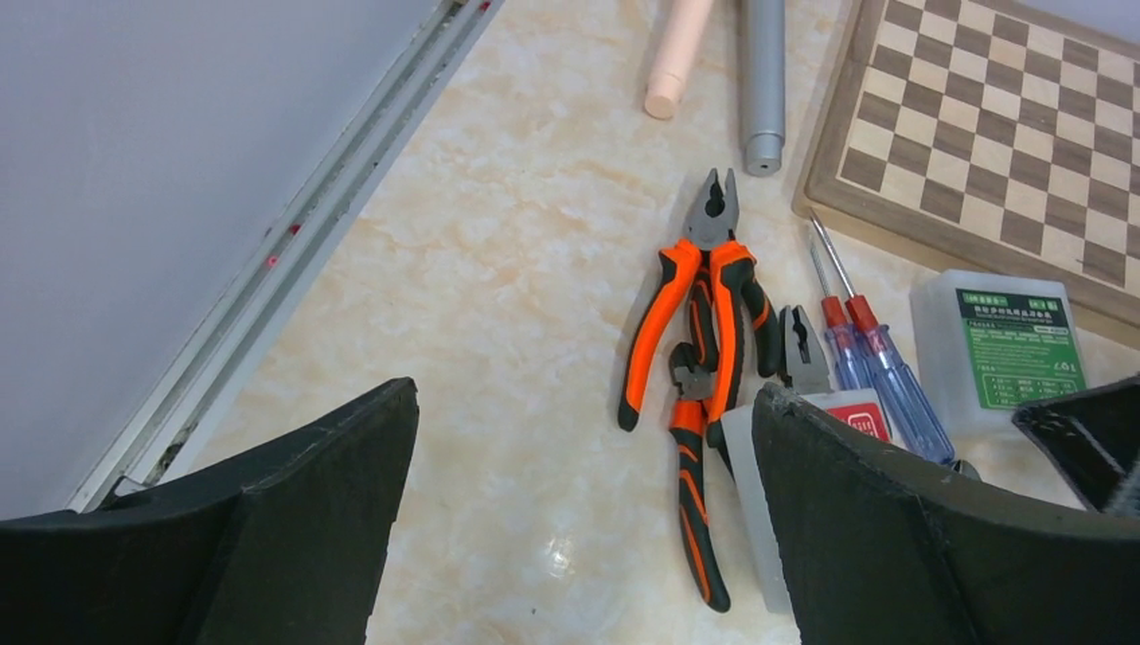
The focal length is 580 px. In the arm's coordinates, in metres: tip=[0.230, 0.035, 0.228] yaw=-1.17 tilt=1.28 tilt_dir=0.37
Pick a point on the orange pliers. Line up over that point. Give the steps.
Orange pliers: at (667, 316)
Spot straight below the gripper: (545, 497)
Offset right in the image ~ 0.074 m
Offset up in the image ~ 0.111 m
Image right, in the arm's axes = (cos(yaw), sin(yaw)) = (cos(-1.17), sin(-1.17)) = (0.390, -0.921)
Image up, in the arm's axes = (-sin(yaw), cos(yaw)) = (0.921, 0.390)
Move = offset right * image right + offset up * image up = 0.074 * (0.390, -0.921) + 0.111 * (0.921, 0.390) = (0.131, -0.025) m
Target = tip + move = (0.230, 0.035) + (0.131, -0.025) = (0.361, 0.010) m
Distance to move = sqrt(0.131**2 + (-0.025)**2) = 0.133 m
Already lined up (within 0.02 m)? 0.133 >= 0.02, so no
